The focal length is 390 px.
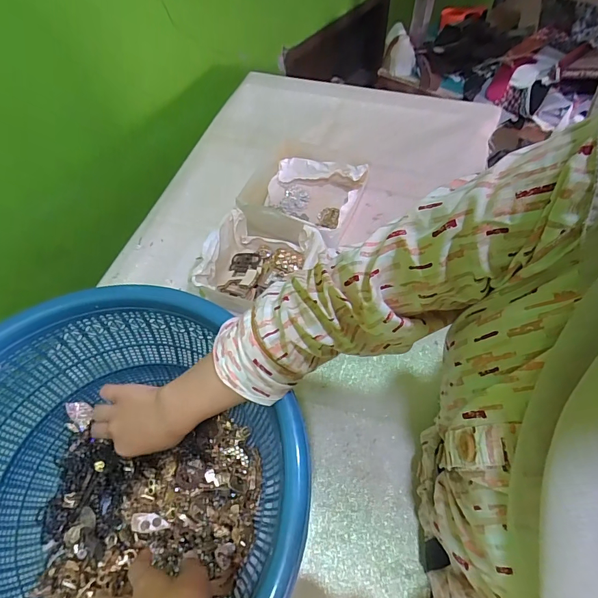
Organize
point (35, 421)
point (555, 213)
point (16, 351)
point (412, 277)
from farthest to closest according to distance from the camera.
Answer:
point (35, 421), point (16, 351), point (412, 277), point (555, 213)

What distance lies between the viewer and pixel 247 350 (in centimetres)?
32.6

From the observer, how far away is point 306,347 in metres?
0.313

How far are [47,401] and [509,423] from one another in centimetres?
50.2

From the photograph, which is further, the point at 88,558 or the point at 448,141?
the point at 448,141

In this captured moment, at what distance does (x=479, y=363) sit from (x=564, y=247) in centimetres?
8.5

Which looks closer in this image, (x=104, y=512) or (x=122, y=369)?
(x=104, y=512)

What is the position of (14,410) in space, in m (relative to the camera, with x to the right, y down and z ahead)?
(-0.331, 0.130, 0.451)

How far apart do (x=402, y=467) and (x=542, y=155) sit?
1.350ft

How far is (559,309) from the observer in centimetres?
20.4

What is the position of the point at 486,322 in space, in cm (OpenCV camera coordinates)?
(11.9, 1.5, 24.5)

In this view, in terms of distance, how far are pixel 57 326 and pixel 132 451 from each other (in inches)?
6.50

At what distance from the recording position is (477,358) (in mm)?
247

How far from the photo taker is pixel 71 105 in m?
1.100

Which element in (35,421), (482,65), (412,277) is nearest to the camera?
(412,277)

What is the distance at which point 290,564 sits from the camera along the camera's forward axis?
297 mm

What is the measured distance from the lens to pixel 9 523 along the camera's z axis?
442 millimetres

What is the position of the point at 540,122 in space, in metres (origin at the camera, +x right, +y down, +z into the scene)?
(0.638, -0.465, 1.022)

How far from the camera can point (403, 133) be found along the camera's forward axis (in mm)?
833

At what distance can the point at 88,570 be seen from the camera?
422 mm

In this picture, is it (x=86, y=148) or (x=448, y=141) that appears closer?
(x=448, y=141)

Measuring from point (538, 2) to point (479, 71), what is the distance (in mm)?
385

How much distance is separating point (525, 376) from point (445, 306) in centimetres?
8.0
